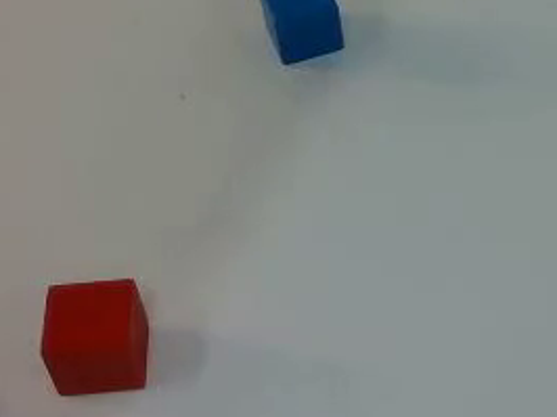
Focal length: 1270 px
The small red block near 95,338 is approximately 4cm in width.
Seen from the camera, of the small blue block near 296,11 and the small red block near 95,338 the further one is the small blue block.
